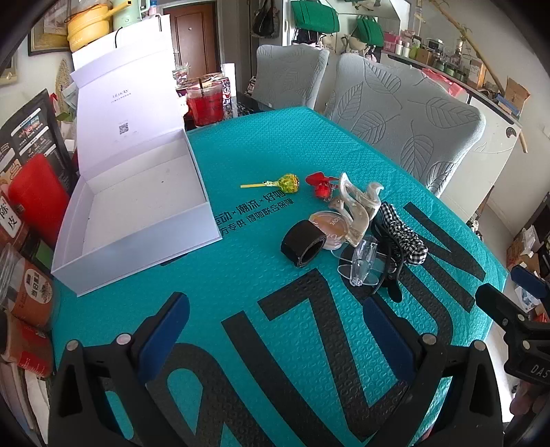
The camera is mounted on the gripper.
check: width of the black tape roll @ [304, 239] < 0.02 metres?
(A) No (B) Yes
A
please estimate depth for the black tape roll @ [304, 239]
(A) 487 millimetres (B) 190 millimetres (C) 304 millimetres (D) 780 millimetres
B
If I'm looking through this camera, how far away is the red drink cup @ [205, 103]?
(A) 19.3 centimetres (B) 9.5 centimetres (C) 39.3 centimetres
C
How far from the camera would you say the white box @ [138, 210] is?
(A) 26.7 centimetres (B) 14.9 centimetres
A
